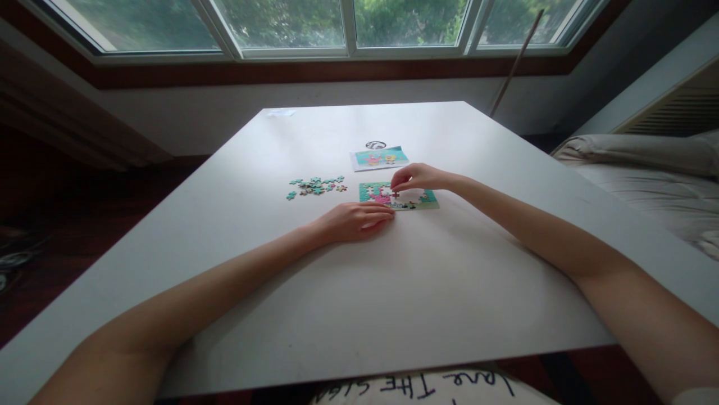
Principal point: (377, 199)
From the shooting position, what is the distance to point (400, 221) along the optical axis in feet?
1.000

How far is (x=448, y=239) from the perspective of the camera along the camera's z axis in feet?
0.912

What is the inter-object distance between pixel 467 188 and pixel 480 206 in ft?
0.141

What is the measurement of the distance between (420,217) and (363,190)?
0.140 meters

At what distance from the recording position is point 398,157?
0.461 meters

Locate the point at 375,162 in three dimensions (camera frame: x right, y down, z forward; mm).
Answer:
(-5, -126, 443)

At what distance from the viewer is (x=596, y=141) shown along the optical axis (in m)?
1.021

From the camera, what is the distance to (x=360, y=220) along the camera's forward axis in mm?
251

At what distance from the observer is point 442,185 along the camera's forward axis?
0.277 meters

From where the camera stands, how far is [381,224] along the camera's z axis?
0.939 feet

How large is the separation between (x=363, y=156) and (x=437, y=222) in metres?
0.297

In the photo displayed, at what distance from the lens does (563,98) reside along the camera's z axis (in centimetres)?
160.7

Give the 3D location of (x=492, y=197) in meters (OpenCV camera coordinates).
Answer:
(0.166, -0.003, 0.250)

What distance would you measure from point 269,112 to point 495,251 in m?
1.001

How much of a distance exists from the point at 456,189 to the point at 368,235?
6.55 inches

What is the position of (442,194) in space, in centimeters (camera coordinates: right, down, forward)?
(13.2, -1.1, 35.6)

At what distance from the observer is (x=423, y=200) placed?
0.344 metres

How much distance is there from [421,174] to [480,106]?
1.631 meters
